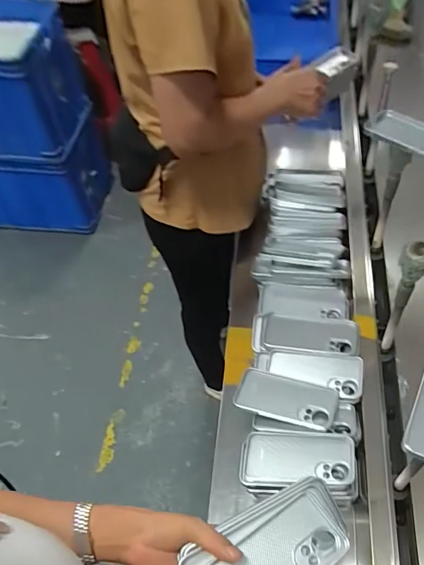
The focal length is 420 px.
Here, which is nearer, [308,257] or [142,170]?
[308,257]

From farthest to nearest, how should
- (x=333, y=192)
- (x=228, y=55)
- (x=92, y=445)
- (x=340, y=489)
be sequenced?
(x=92, y=445)
(x=333, y=192)
(x=228, y=55)
(x=340, y=489)

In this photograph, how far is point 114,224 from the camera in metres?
2.413

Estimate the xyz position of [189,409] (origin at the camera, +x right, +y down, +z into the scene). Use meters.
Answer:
(-0.078, 0.500, 1.582)

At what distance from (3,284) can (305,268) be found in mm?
1702

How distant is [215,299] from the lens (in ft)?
5.207

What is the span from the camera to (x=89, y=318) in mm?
2021

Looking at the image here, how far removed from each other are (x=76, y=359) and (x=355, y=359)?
55.74 inches

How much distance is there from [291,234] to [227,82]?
0.955ft

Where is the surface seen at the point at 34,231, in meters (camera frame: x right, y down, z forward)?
(-0.792, -0.156, 2.393)

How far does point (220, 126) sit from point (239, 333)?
36.8 centimetres

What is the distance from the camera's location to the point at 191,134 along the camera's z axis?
2.984 feet

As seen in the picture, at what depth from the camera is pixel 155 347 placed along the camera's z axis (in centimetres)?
184.8

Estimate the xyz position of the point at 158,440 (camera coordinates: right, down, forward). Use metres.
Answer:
(-0.194, 0.603, 1.533)

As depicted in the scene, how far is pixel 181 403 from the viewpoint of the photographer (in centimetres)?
161.1

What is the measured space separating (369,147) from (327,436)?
2.305 ft

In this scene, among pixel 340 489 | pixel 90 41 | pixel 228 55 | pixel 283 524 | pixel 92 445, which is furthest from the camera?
pixel 90 41

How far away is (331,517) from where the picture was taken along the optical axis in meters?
0.369

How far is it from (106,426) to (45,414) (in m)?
0.244

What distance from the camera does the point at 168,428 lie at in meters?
1.554

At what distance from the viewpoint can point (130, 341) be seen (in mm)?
1870

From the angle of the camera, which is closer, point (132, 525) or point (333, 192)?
point (132, 525)

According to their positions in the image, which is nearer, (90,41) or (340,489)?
(340,489)
